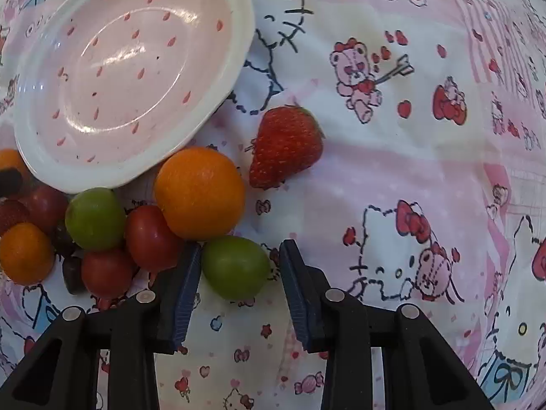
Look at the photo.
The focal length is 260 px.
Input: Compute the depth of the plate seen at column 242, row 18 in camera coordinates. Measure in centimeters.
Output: Roughly 12.9 cm from the viewpoint.
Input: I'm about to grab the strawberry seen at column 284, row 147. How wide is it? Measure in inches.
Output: Probably around 1.2 in.
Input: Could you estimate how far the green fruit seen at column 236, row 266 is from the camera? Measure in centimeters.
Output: Estimated at 10.0 cm.
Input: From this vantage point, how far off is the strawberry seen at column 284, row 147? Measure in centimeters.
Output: It's about 10.7 cm away.
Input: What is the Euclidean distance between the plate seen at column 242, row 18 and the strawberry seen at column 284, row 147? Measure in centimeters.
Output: Around 8.6 cm.
